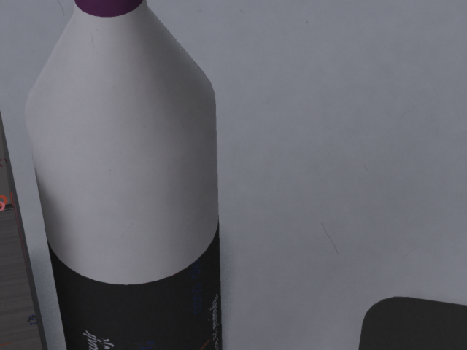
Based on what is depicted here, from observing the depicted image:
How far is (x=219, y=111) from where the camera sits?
89.5cm

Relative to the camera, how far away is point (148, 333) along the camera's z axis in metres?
0.611

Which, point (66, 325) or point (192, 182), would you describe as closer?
point (192, 182)

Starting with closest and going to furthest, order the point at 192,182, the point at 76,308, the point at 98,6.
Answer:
the point at 98,6
the point at 192,182
the point at 76,308

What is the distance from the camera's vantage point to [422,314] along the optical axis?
0.749 meters

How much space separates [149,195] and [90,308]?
0.302ft

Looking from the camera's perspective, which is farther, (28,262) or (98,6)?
(28,262)

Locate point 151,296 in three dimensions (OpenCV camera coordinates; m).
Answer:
(-0.040, 0.059, 0.591)

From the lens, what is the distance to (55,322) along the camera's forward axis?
760 millimetres

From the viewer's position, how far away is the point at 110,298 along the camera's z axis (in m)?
0.591

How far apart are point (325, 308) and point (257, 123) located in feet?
0.577

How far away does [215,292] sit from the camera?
63.4 centimetres

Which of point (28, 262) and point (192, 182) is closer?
point (192, 182)

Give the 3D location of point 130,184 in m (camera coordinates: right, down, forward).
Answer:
(-0.046, 0.004, 0.533)

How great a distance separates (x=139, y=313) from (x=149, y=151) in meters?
0.108

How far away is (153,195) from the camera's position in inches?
21.33

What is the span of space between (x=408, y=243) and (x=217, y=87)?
20.3 cm

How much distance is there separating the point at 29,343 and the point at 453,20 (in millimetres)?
504

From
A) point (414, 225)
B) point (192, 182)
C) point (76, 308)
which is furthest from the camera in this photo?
point (414, 225)

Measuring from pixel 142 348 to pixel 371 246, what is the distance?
0.765ft

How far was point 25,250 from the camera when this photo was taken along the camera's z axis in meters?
0.612

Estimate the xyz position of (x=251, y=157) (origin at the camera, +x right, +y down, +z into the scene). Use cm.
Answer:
(1.3, -1.3, 86.2)

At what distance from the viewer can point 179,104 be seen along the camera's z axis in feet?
1.742
